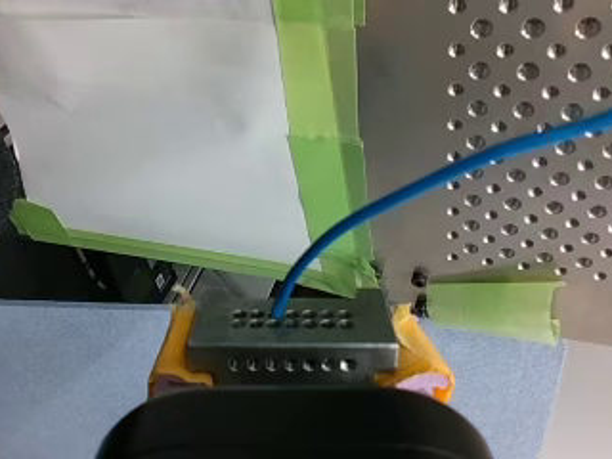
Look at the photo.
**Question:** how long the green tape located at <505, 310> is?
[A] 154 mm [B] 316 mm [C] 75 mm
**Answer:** [C]

